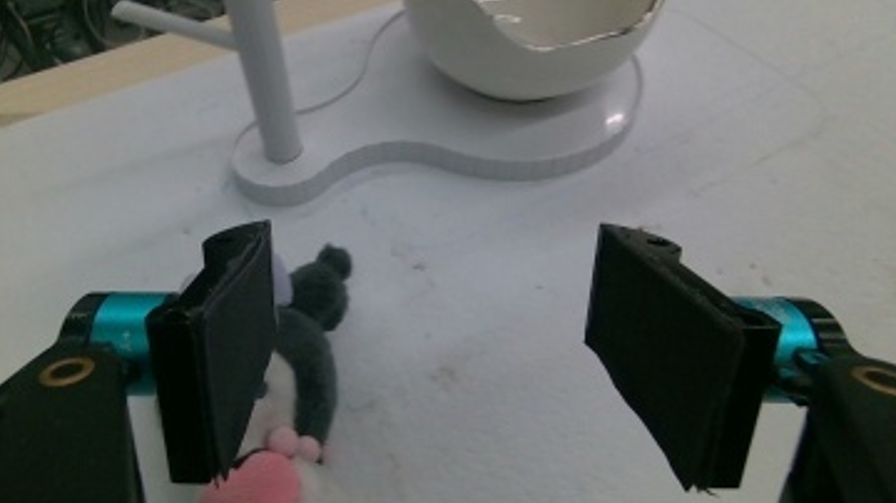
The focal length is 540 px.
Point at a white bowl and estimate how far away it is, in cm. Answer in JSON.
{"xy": [533, 6], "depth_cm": 31.9}
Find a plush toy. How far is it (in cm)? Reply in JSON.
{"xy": [280, 496], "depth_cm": 15.7}
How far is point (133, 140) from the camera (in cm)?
31.9
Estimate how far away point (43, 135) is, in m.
0.324
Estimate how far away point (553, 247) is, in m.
0.265
